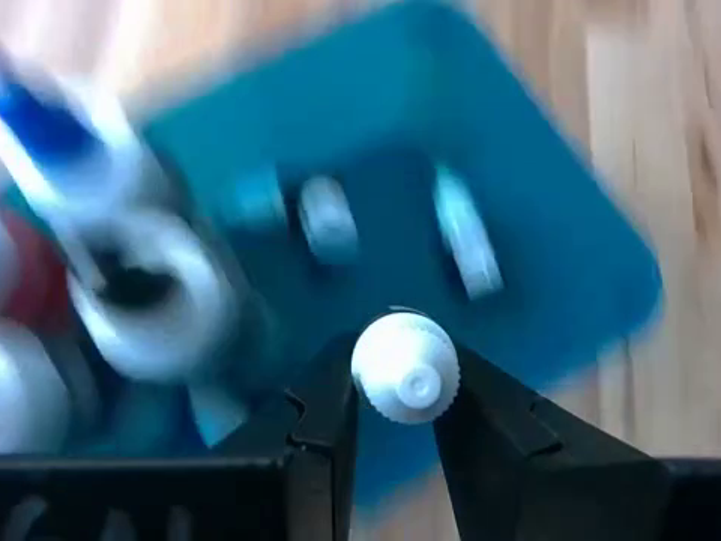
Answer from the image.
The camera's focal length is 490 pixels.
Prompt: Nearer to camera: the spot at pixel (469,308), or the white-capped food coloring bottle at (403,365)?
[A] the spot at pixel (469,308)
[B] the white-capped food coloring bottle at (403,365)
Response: B

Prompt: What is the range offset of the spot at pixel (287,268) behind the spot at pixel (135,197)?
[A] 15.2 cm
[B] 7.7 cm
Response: B

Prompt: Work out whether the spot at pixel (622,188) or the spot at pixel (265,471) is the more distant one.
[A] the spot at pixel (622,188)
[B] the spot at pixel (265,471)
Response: A

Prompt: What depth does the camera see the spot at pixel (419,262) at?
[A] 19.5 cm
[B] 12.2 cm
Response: A

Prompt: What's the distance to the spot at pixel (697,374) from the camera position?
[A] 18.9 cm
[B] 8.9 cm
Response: A

